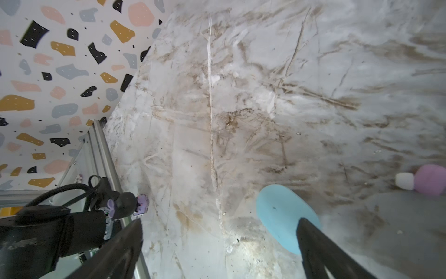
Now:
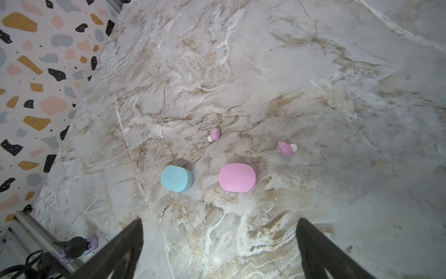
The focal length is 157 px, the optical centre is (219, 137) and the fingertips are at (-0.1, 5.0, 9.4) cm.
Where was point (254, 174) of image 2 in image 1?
out of view
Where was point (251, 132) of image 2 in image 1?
out of view
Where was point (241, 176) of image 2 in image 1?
out of view
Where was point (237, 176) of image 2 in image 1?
out of view
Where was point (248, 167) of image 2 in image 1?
out of view
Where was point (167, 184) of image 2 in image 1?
[265, 215]
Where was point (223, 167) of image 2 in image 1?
out of view
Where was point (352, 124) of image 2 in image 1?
out of view
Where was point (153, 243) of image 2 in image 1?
[210, 272]
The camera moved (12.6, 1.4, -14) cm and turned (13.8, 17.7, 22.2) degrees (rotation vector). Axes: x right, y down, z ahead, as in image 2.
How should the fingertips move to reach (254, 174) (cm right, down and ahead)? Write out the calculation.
In image 1: out of view, so can't triangulate
Depth by eye ≈ 23.2 cm
Right of the camera ≈ 5.3 cm
Down from the camera ≈ 5.1 cm
From the fingertips = (right, down, depth) − fingertips = (5.3, 5.1, 23.2) − (-0.1, 5.0, 9.4) = (5.4, 0.1, 13.8) cm
If I closed now, would that point be between the fingertips? no
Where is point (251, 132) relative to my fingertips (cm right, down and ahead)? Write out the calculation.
In image 1: out of view, so can't triangulate
Depth by eye ≈ 27.6 cm
Right of the camera = (x − centre x) × depth / focal length = (251 − 219) × 27.6 / 157 = 5.6 cm
Down from the camera = (y − centre y) × depth / focal length = (132 − 137) × 27.6 / 157 = -0.9 cm
From the fingertips = (right, down, depth) − fingertips = (5.6, -0.9, 27.6) − (-0.1, 5.0, 9.4) = (5.7, -5.9, 18.2) cm
If I closed now, would that point be between the fingertips? no
